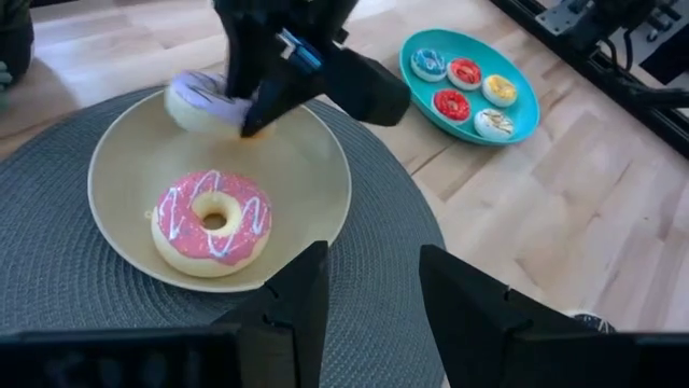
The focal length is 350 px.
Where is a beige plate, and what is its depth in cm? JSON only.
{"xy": [146, 152], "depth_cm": 27.2}
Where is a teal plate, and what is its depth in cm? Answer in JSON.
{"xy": [455, 44], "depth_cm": 48.9}
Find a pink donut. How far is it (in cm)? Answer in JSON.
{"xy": [207, 252], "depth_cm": 23.5}
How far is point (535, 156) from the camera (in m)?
0.47
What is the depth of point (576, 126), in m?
0.54
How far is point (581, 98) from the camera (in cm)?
58.0
